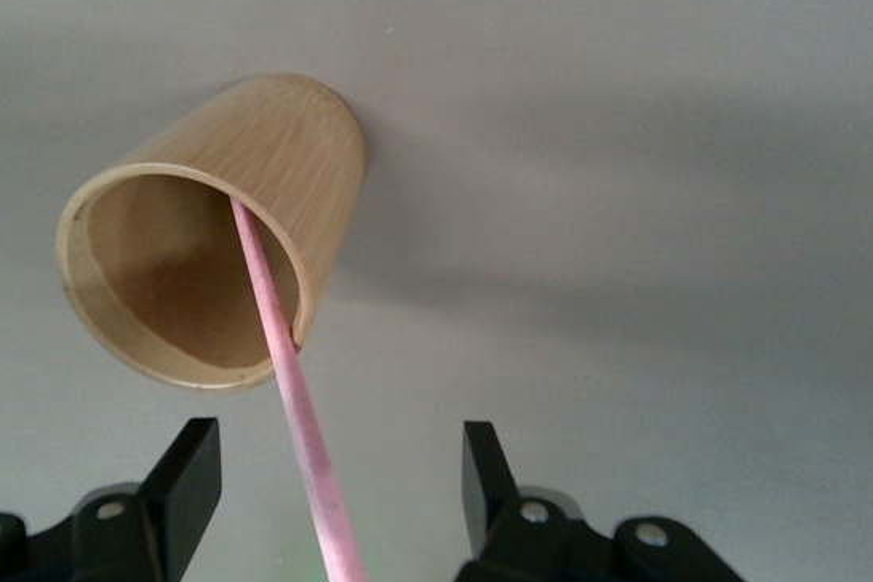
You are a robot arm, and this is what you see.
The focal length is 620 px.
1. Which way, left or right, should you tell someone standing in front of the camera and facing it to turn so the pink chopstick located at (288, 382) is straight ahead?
right
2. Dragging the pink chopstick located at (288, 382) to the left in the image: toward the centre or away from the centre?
away from the centre
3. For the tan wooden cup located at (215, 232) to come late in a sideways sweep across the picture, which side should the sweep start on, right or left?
right
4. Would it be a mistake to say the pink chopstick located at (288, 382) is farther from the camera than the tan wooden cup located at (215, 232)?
yes
